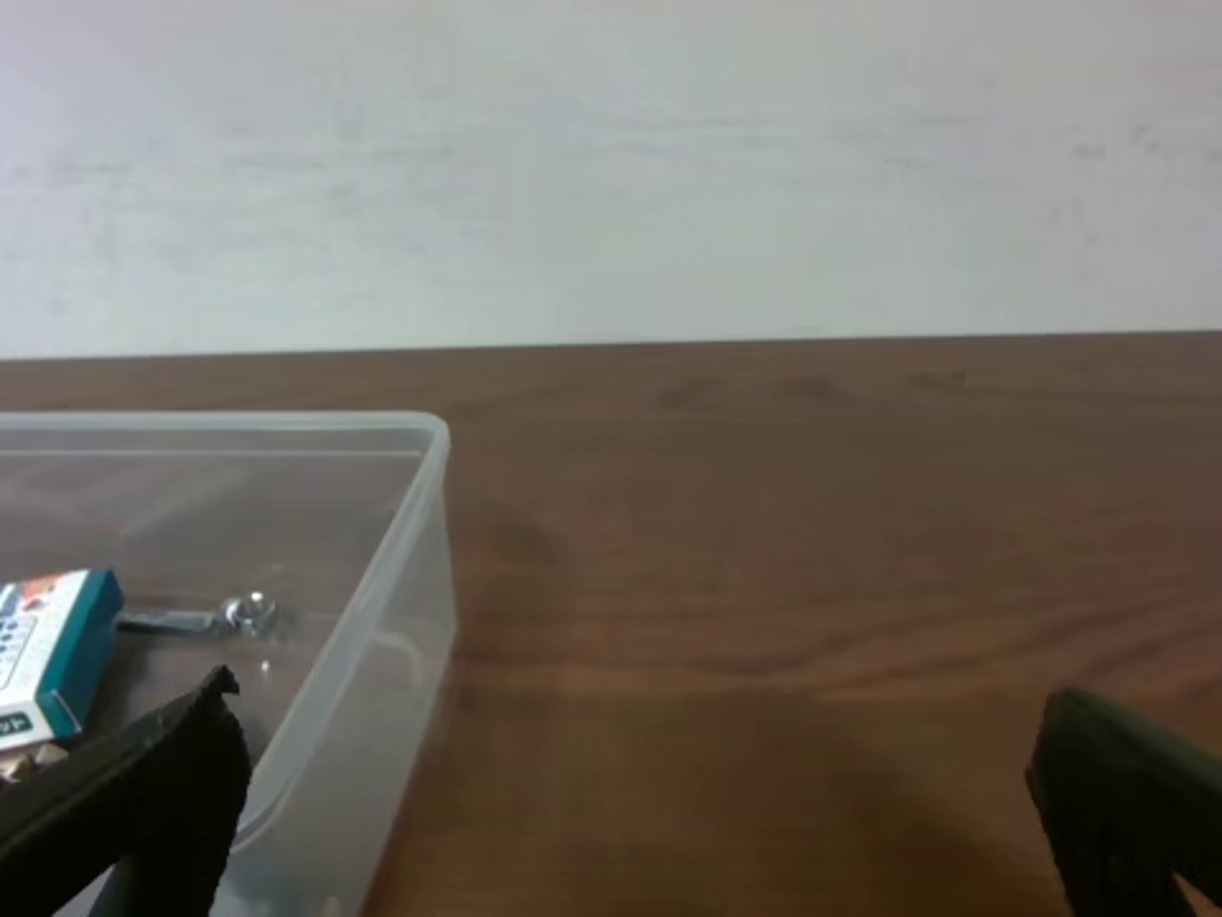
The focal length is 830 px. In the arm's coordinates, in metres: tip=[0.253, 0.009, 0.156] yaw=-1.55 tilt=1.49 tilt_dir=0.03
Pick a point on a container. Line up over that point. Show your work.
Container: at (227, 505)
Spot straight below the gripper: below the picture
Gap right in the picture ≈ -0.173 m
Gap up in the picture ≈ 0.214 m
Picture right, in the arm's axes = (cos(yaw), sin(yaw)) = (cos(-1.55), sin(-1.55)) = (0.021, -1.000)
Picture up, in the arm's axes = (-sin(yaw), cos(yaw)) = (1.000, 0.021)
Move = gap right · picture right + gap up · picture up = -0.173 · (0.021, -1.000) + 0.214 · (1.000, 0.021) = (0.210, 0.177) m
Target = tip + move = (0.253, 0.009) + (0.210, 0.177) = (0.463, 0.186) m
Length of the move = √(0.210² + 0.177²) = 0.275 m
Lined up to begin with (within 0.02 m)? 0.275 ≥ 0.02, so no
